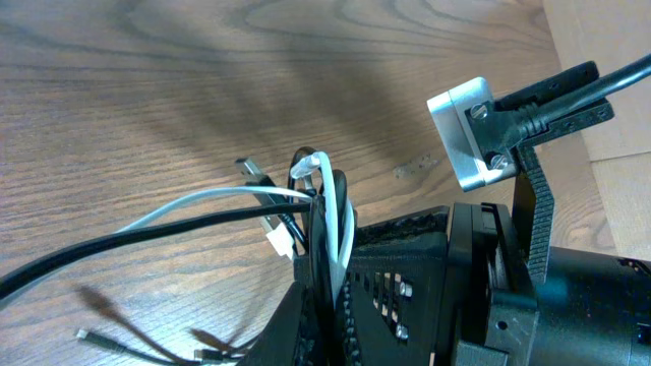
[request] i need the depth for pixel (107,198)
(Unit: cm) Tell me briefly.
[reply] Around 26.2cm.
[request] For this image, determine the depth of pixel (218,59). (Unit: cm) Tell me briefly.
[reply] Pixel (218,59) sits about 32.5cm away.
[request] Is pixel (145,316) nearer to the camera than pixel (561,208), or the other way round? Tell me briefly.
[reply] pixel (145,316)
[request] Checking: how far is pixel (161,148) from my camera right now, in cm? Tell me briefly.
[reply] Depth: 28.7cm.
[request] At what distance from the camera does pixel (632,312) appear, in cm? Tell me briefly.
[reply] Depth: 11.5cm.
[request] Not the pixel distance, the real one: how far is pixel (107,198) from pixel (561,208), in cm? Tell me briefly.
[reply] Somewhere around 70.5cm.
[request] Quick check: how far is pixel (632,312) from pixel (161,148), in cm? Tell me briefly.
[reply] Estimated: 31.5cm.
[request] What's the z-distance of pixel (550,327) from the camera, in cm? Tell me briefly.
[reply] That's 11.8cm.
